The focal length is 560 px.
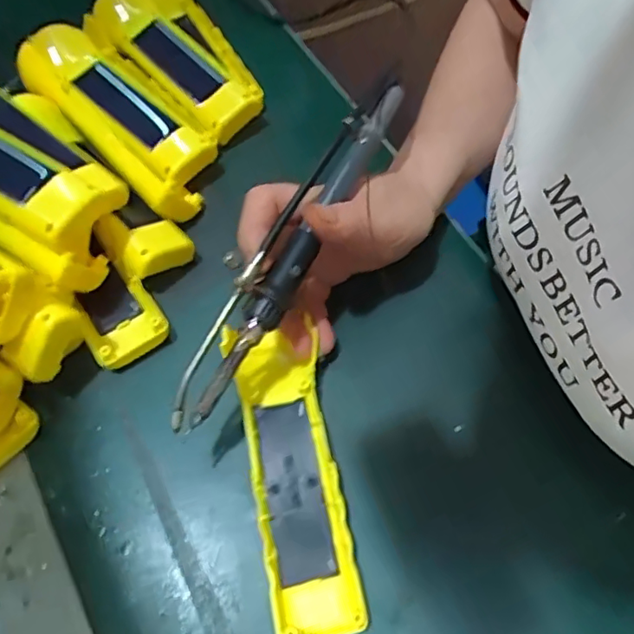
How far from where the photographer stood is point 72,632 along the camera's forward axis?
0.274m

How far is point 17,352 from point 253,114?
0.230m

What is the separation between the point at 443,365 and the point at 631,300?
13.0 cm

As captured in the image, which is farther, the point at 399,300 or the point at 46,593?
the point at 399,300

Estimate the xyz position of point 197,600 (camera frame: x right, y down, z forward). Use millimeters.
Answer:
(-60, 143, 282)

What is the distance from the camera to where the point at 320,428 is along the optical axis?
0.303m

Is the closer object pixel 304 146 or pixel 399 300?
pixel 399 300

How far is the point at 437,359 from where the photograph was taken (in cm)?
34.0

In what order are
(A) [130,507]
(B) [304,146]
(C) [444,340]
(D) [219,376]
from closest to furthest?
(D) [219,376] → (A) [130,507] → (C) [444,340] → (B) [304,146]

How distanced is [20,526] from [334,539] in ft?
0.544

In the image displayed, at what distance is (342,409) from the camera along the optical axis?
325 millimetres

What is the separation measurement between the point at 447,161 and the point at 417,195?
3.9cm

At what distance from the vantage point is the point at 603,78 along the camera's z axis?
0.227 metres

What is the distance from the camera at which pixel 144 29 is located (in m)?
0.464

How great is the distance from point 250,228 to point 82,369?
139mm

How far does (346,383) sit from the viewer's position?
1.091ft

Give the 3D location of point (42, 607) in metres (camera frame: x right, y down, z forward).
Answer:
(-0.136, 0.144, 0.277)

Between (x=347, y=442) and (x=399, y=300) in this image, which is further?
(x=399, y=300)

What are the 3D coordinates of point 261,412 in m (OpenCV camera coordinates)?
(-0.031, 0.053, 0.309)

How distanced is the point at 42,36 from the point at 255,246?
33.1 centimetres

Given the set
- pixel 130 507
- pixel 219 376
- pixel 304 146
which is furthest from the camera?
pixel 304 146

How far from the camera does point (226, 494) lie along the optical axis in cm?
30.0

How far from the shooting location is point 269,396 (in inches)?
12.48
